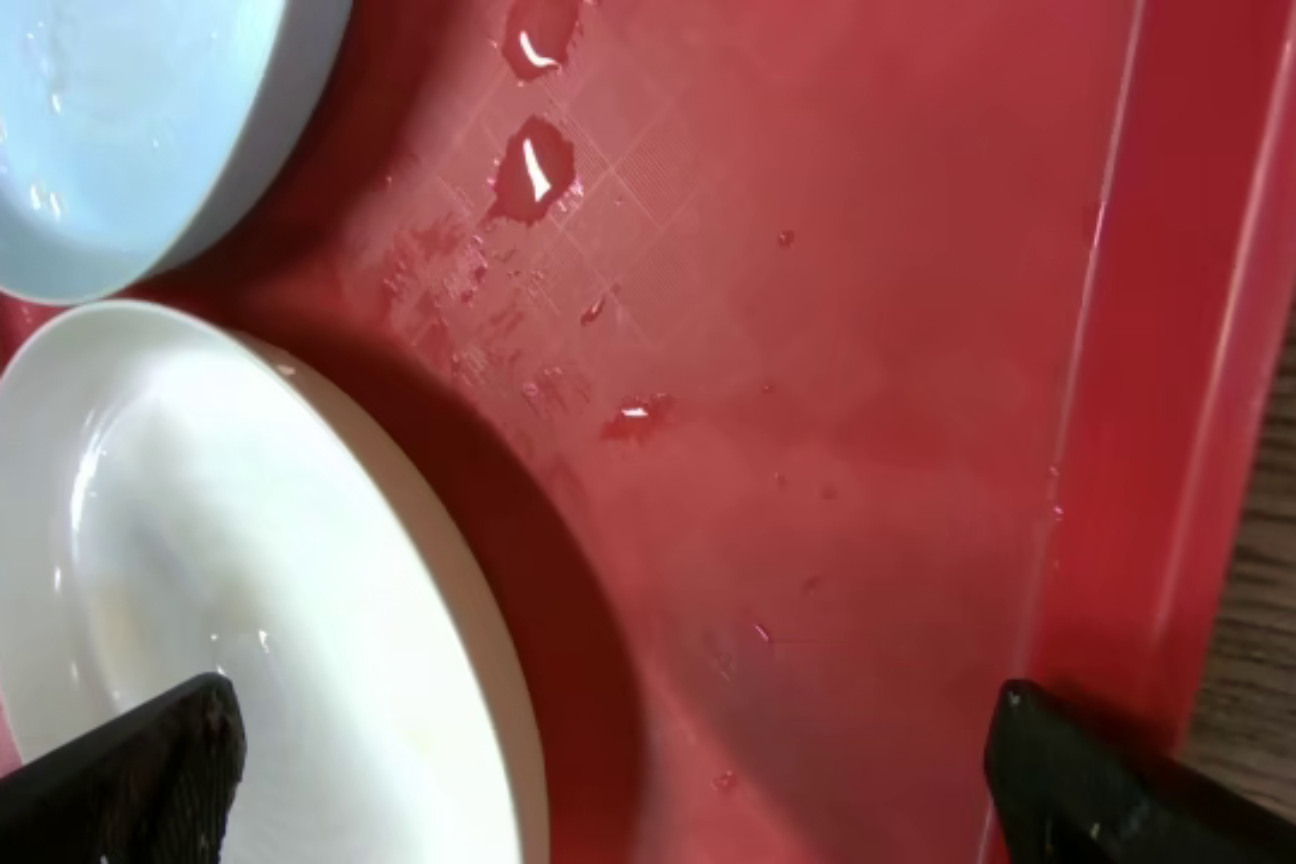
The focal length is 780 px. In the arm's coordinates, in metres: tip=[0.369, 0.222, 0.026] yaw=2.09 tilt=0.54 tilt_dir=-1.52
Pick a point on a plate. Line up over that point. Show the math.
Plate: at (219, 536)
Spot straight below the gripper: (711, 617)
Gap right in the picture ≈ -0.119 m
Gap up in the picture ≈ -0.006 m (measured in the arm's xy plane; from this camera angle, the point appears above the landing spot)
Picture right, in the arm's axes = (cos(yaw), sin(yaw)) = (cos(2.09), sin(2.09)) = (-0.496, 0.868)
Picture up, in the arm's axes = (-sin(yaw), cos(yaw)) = (-0.868, -0.496)
Move = gap right * picture right + gap up * picture up = -0.119 * (-0.496, 0.868) + (-0.006) * (-0.868, -0.496) = (0.064, -0.100) m
New position = tip + move = (0.369, 0.222) + (0.064, -0.100) = (0.433, 0.122) m
Distance to move = sqrt(0.064^2 + (-0.100)^2) = 0.119 m
Lined up before moving (within 0.02 m)? 0.119 >= 0.02, so no
